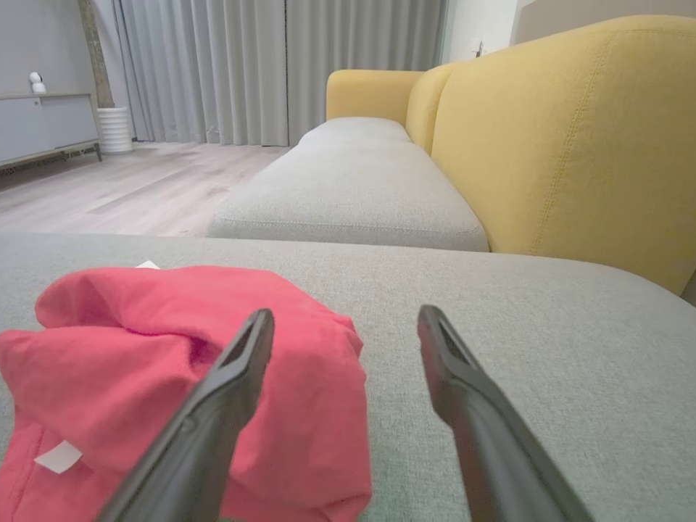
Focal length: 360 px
Seen from the camera, pixel [616, 63] lies at a depth of 49.7 cm.
The real-world distance between the yellow backrest at [602, 138] and pixel [308, 121] is approximately 348.9 cm.
Measured point to point, pixel [320, 475] and pixel [515, 340] are 21.6 cm apart.
Relative to pixel [299, 376], the yellow backrest at [602, 138] is further back by 38.4 cm.
From the lens, pixel [320, 475] is about 13.5 cm away.
From where the picture was taken, pixel [473, 284] is about 37.7 cm away.
The straight-line distance between pixel [616, 63] and pixel [268, 419] is 63.0 cm.
